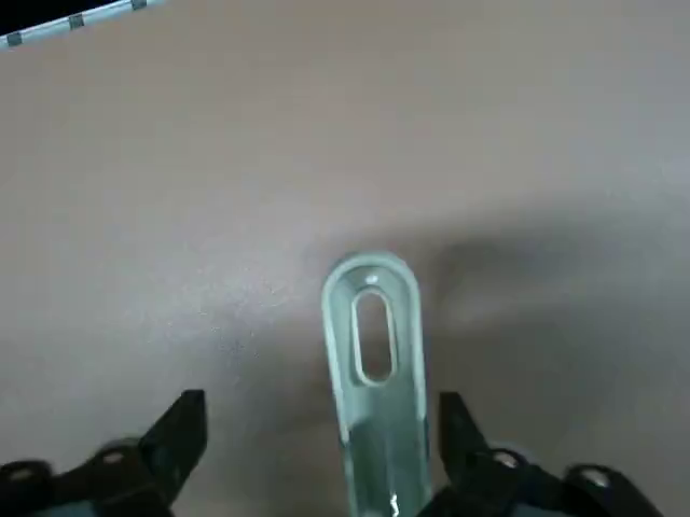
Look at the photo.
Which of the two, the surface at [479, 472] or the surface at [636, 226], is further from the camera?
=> I'd go with the surface at [636, 226].
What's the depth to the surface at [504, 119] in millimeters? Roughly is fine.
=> 222 millimetres from the camera.
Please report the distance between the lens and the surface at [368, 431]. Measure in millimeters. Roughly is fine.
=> About 148 millimetres.
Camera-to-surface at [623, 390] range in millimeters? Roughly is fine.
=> It's 210 millimetres away.
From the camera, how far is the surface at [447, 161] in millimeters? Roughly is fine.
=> Close to 223 millimetres.
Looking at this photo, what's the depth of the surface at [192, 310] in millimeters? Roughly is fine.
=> Estimated at 228 millimetres.
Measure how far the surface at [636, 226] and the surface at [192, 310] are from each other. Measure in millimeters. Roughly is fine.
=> It's about 239 millimetres.
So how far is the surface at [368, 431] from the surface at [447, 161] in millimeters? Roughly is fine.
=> Close to 144 millimetres.
